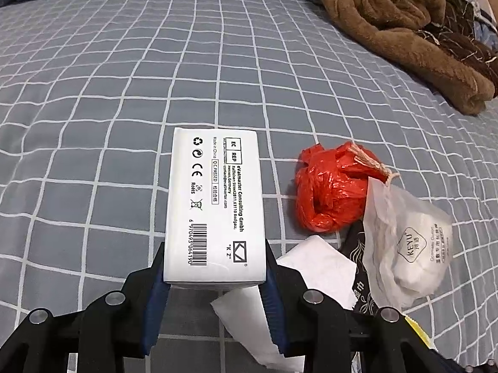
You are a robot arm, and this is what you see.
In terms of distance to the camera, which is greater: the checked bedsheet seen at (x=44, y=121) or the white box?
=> The checked bedsheet.
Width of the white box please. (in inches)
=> 1.5 in.
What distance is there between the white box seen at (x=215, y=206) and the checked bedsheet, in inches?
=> 9.0 in.
